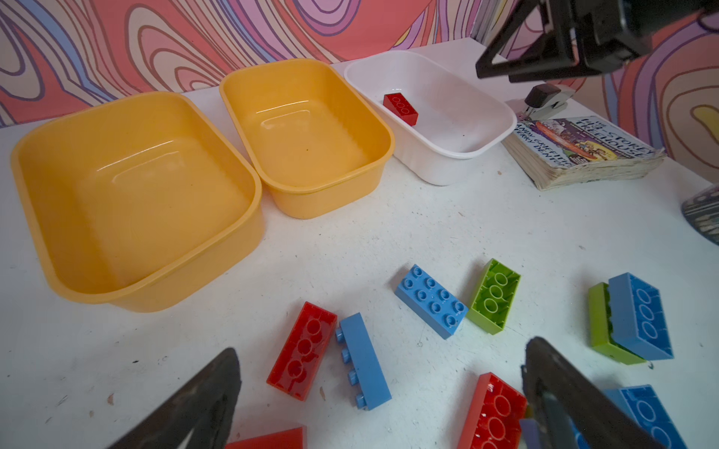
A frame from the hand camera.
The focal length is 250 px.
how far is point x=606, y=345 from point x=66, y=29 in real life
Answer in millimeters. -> roughly 740mm
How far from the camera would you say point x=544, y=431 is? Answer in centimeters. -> roughly 7.8cm
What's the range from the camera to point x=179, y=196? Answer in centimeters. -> roughly 30.4cm
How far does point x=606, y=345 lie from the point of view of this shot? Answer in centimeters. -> roughly 23.5cm
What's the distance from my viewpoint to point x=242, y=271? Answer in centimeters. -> roughly 26.2cm
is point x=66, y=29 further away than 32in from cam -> no
